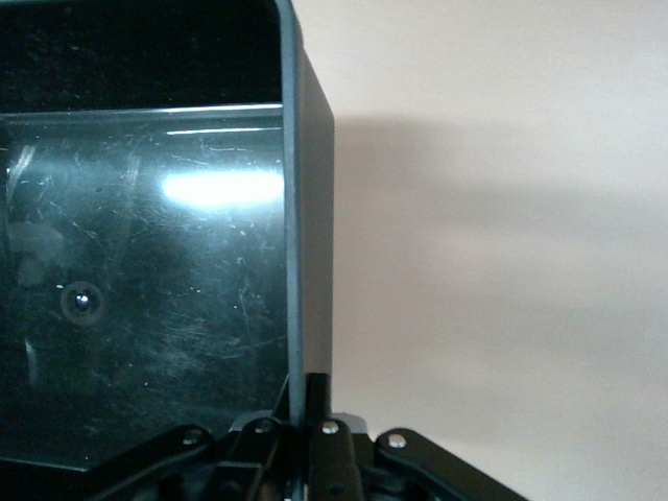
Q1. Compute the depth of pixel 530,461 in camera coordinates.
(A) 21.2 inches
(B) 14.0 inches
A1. (B)

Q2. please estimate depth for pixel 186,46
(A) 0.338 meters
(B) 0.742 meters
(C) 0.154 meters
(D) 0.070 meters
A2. (C)

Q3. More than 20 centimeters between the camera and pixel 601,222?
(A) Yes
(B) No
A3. (A)

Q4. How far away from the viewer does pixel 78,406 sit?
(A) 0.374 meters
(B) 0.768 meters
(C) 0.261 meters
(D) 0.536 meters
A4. (C)

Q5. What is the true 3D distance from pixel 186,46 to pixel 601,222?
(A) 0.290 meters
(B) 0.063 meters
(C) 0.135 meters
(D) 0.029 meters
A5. (A)

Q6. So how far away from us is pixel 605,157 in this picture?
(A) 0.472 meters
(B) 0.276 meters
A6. (B)

